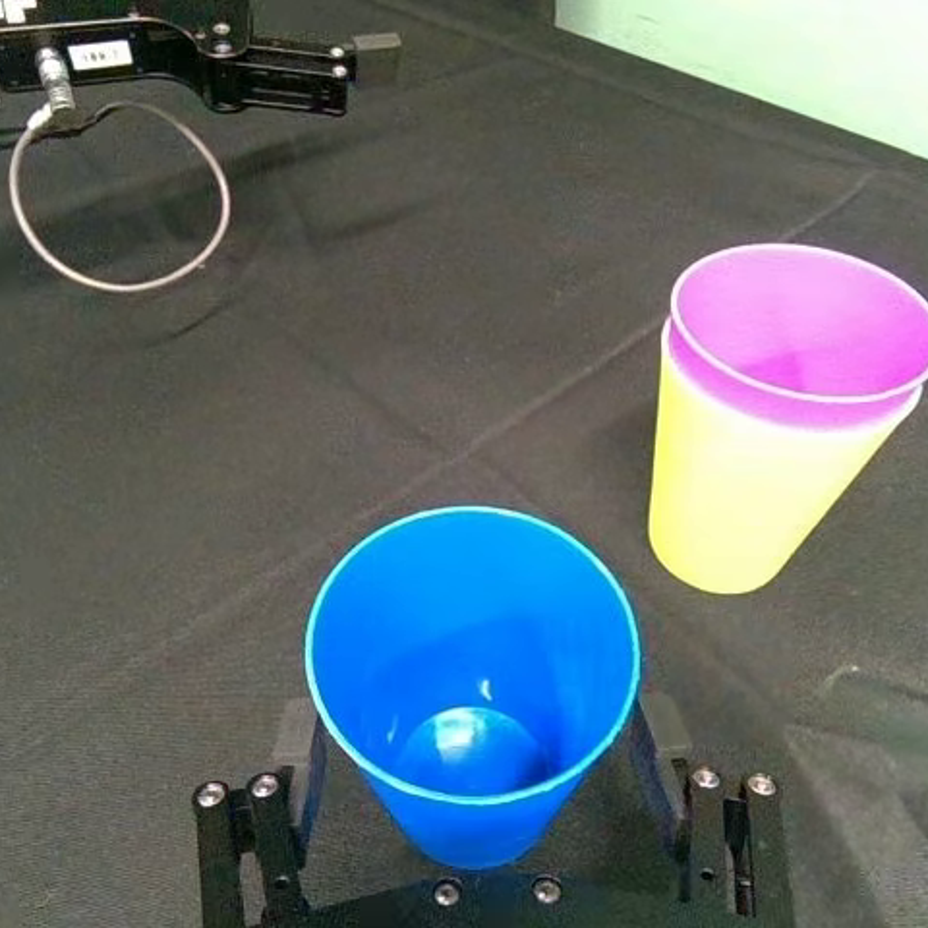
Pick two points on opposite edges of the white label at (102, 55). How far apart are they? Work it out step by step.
Physical size: about 2.1 cm
Opposite edges: (71, 59), (131, 52)
Size in the image = sqrt((131 - 71)^2 + (59 - 52)^2) = 60 px
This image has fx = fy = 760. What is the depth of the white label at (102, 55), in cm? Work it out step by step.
Depth = focal length * physical size / size in the image = 760 * 2.1 / 60 = 26.6 cm
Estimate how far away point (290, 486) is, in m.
0.28
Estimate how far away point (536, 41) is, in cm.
56.1
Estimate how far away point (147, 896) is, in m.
0.19
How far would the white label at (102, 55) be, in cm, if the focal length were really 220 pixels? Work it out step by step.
Depth = focal length * physical size / size in the image = 220 * 2.1 / 60 = 7.7 cm
